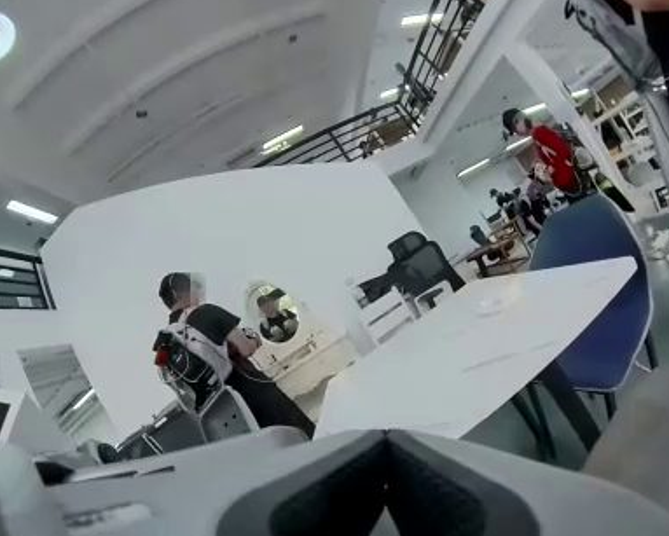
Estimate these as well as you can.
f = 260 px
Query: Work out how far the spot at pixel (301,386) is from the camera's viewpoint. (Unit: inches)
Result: About 74.7 inches.
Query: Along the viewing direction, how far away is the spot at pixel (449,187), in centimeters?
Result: About 495.2 centimeters.
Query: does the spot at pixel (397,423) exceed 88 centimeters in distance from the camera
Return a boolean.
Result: False
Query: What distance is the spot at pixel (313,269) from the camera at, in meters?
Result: About 2.398 meters.
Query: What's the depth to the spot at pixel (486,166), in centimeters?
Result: About 508.4 centimeters.
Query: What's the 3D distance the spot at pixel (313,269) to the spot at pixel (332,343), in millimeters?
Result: About 722 millimeters.
